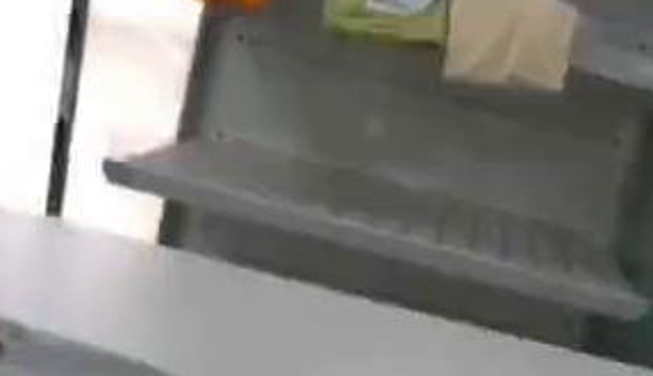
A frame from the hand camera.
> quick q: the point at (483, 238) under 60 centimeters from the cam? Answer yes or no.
no
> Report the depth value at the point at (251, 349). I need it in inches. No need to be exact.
Estimated at 21 inches.
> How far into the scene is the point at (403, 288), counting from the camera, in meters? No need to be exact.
Around 1.56 meters.
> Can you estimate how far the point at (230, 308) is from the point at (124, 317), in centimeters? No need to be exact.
8 centimeters
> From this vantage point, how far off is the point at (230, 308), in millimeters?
Estimated at 608 millimeters.
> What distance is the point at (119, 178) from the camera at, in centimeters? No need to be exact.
Looks like 131 centimeters.
